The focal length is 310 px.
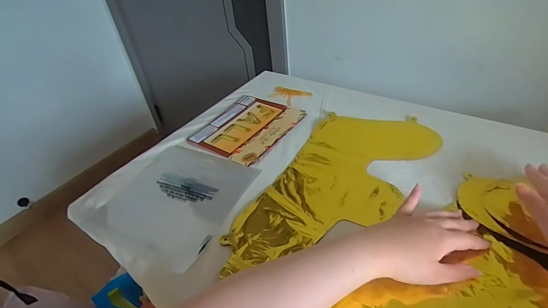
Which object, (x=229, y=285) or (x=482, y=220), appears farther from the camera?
(x=482, y=220)

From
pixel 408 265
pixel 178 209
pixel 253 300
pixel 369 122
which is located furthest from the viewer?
pixel 369 122

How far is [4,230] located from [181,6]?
4.450ft

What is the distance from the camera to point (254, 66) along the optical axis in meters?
1.182

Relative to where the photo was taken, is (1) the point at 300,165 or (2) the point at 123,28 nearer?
(1) the point at 300,165

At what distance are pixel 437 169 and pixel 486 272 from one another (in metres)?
0.177

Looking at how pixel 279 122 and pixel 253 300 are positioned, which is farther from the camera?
pixel 279 122

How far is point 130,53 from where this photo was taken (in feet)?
6.065

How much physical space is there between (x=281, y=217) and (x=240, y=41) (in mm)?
885

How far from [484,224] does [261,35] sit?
901 mm

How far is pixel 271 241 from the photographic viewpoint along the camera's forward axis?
42.8cm

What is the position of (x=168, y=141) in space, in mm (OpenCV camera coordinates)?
(-216, -26, 635)

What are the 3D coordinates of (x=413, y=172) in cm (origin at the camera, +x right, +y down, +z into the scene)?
(22.5, 3.0, 50.1)

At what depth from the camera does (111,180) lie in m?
0.556

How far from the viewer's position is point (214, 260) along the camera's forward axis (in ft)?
1.345

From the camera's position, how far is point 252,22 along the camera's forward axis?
1084mm

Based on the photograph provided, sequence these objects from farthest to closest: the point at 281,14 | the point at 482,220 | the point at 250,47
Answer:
the point at 250,47 > the point at 281,14 > the point at 482,220

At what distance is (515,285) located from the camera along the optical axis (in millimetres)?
348

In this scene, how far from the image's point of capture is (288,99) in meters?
0.718

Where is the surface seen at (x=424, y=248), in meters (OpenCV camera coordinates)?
(0.170, 0.107, 0.350)

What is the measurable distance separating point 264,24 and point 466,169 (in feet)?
2.514

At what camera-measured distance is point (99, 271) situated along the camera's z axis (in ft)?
4.524

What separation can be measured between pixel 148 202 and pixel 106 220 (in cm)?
6.3
